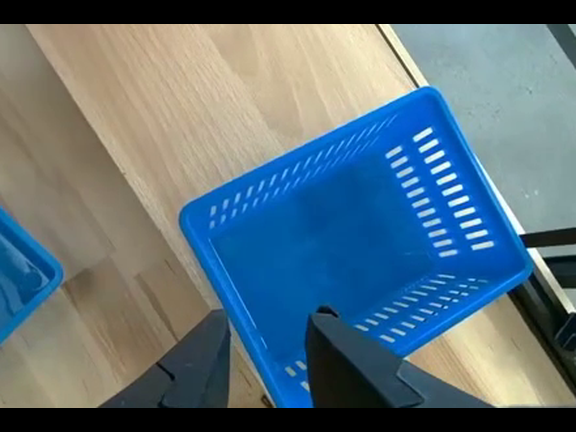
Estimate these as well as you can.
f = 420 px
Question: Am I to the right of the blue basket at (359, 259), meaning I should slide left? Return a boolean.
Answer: False

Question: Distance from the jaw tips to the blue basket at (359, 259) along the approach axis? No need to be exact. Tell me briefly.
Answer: Still 157 millimetres.

